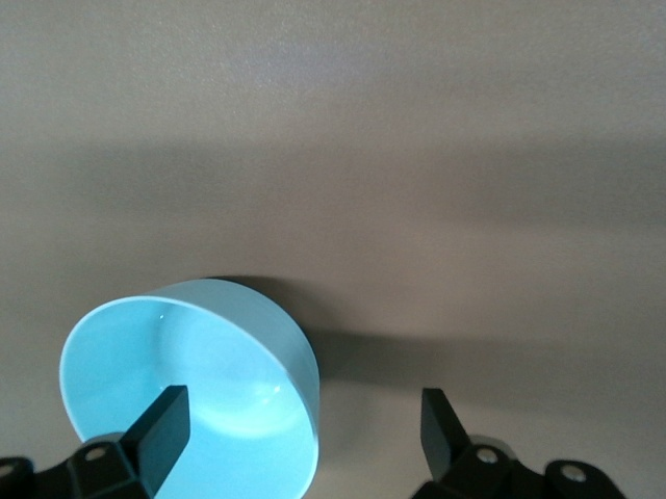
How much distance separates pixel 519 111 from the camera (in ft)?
0.466

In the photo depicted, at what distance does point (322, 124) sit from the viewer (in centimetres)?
15.9

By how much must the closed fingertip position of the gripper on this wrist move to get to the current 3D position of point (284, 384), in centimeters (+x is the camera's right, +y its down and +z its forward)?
(-1.5, 0.8, 4.2)

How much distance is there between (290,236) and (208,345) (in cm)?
7.9

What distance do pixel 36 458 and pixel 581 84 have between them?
38.8cm

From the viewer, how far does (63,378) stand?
174 millimetres

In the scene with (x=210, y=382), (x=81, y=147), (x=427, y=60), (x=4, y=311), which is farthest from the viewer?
(x=4, y=311)

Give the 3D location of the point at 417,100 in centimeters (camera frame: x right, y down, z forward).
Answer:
(3.0, -5.6, 14.8)

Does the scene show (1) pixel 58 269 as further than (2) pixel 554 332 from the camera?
Yes

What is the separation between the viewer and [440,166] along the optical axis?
6.09 inches

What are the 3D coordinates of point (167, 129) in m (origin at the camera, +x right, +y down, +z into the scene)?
(-0.074, -0.053, 0.175)

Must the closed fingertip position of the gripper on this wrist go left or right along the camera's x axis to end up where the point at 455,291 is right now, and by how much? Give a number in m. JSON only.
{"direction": "right", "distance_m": 0.061}

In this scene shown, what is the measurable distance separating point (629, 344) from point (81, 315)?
270 mm

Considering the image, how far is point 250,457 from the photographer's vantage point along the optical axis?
8.27 inches

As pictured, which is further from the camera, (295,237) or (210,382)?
(210,382)

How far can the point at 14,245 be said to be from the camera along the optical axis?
219mm

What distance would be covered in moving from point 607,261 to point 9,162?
27.6 centimetres

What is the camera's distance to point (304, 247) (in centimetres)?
17.9

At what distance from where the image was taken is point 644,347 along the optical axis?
0.526 ft

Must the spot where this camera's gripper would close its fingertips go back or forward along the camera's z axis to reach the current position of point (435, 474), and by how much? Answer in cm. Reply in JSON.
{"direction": "back", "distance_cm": 3.5}

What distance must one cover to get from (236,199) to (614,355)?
0.565ft

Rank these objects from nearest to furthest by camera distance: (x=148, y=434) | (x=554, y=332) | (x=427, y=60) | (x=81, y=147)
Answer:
(x=148, y=434) → (x=427, y=60) → (x=554, y=332) → (x=81, y=147)

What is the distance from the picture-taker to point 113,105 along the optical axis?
17.7cm

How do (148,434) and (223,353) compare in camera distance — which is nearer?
(148,434)

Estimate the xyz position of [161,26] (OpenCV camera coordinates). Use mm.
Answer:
(-70, -90, 160)

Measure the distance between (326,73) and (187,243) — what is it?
101 millimetres

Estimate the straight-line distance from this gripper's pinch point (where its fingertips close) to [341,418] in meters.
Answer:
0.054
